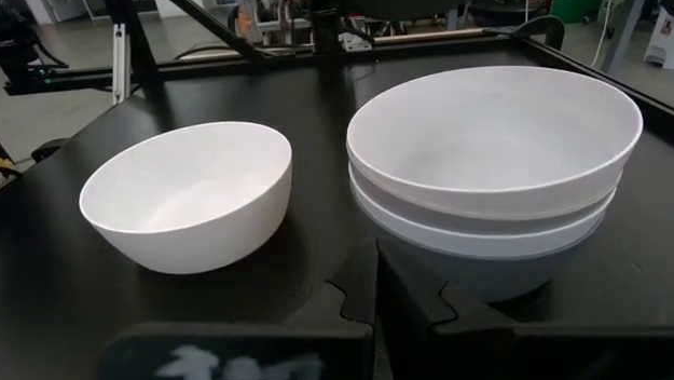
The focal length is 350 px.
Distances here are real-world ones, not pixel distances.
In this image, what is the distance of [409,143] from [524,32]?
556 mm

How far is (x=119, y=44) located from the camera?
623mm

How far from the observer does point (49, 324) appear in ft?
0.781

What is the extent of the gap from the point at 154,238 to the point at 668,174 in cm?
42.6

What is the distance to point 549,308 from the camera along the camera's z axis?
21.5 cm

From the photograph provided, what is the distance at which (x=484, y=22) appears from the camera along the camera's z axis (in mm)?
3087

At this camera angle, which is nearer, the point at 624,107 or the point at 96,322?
the point at 624,107

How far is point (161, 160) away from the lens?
323 mm

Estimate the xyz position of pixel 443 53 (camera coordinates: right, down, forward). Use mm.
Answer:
(204, -260, 663)

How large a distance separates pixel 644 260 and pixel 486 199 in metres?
0.169

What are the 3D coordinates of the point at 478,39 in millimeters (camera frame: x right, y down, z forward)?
(280, -299, 689)

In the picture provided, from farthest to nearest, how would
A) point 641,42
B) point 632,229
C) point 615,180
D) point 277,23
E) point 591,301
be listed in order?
point 641,42 > point 277,23 > point 632,229 > point 591,301 > point 615,180

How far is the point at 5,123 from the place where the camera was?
279.1 cm

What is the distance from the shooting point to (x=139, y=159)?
31.1 centimetres

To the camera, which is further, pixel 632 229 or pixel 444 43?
pixel 444 43

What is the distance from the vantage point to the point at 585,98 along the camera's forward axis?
8.48 inches

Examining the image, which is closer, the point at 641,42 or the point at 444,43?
the point at 444,43

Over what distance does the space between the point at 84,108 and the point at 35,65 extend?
278.0 cm

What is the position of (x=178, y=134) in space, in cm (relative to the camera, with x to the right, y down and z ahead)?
(-15.0, -5.3, 33.2)

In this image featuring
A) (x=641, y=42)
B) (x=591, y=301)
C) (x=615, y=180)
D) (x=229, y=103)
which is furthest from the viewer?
(x=641, y=42)

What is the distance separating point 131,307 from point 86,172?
24.1 centimetres

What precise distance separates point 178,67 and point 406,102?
0.596 meters

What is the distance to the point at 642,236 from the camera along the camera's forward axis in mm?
255
